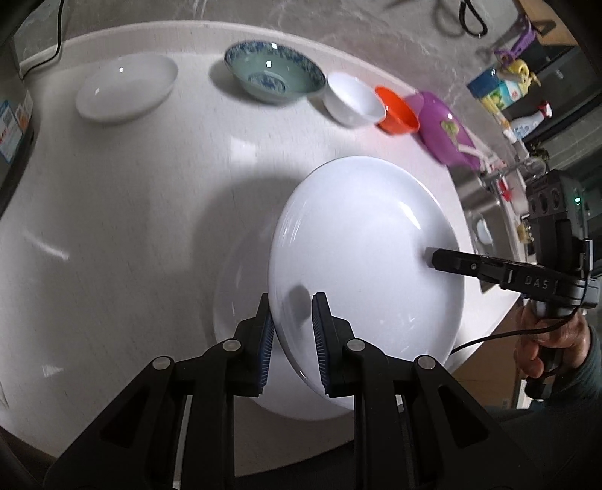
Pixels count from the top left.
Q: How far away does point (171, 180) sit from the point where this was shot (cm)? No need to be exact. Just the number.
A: 22
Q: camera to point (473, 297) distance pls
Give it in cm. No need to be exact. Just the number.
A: 40
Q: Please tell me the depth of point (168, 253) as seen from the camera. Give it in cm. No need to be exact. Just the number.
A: 19
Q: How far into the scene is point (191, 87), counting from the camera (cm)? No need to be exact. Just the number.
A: 27
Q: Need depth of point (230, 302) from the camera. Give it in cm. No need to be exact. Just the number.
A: 21
